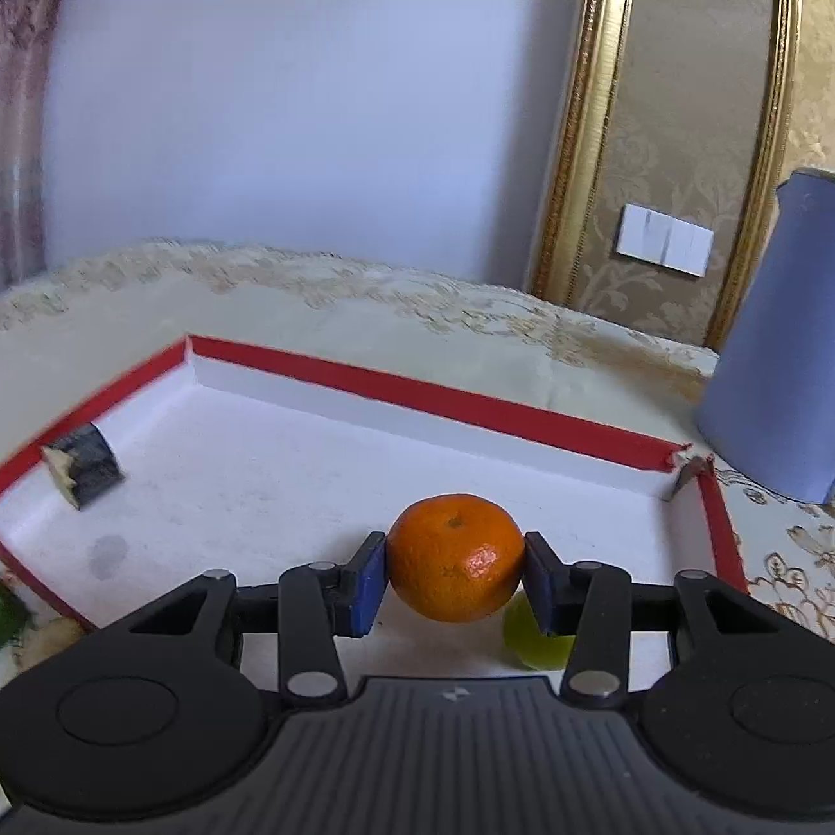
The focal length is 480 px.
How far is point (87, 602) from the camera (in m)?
0.14
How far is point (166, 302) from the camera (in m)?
0.41
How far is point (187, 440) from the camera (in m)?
0.23
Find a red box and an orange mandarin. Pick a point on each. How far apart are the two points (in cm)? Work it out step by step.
Red box: at (435, 399), depth ≈ 25.7 cm
Orange mandarin: at (455, 556), depth ≈ 12.1 cm
Difference across the image ≈ 4.9 cm
Depth difference = 25.7 - 12.1 = 13.6 cm
Total distance = √(difference across the image² + depth difference²) = √(4.9² + 13.6²) = 14.5 cm
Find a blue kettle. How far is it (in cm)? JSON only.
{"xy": [826, 334], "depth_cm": 23.8}
